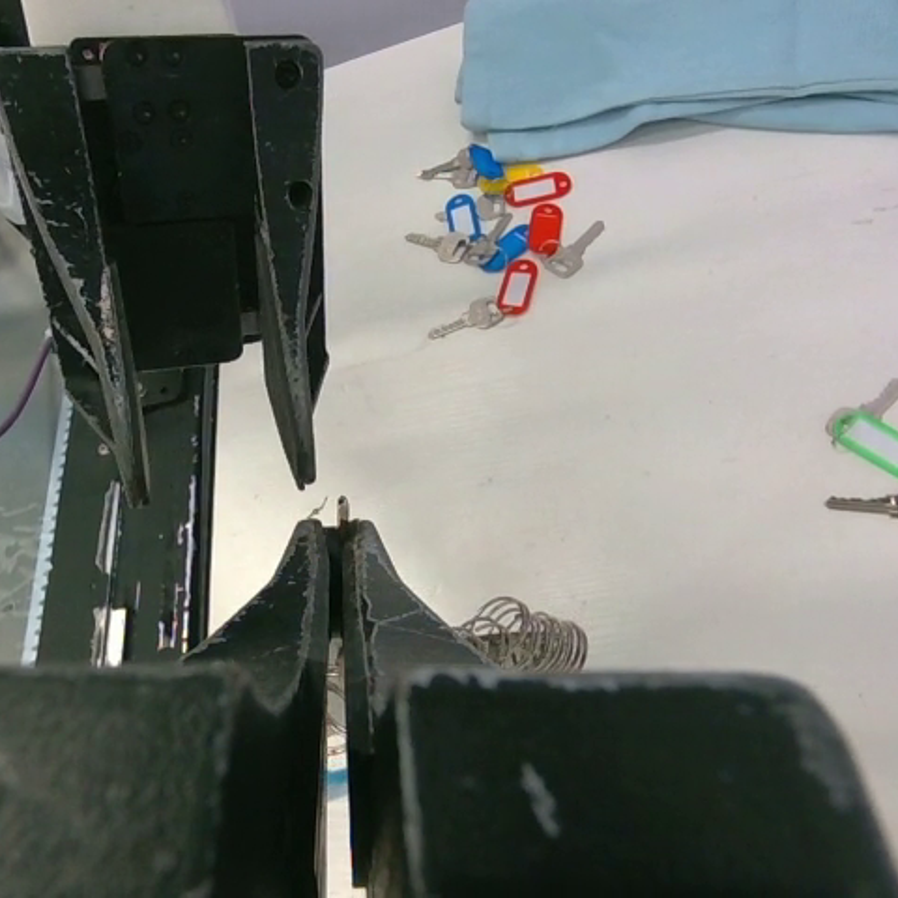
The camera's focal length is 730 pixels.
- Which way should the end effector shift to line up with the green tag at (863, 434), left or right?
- right
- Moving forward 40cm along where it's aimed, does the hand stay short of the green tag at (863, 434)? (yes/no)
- no
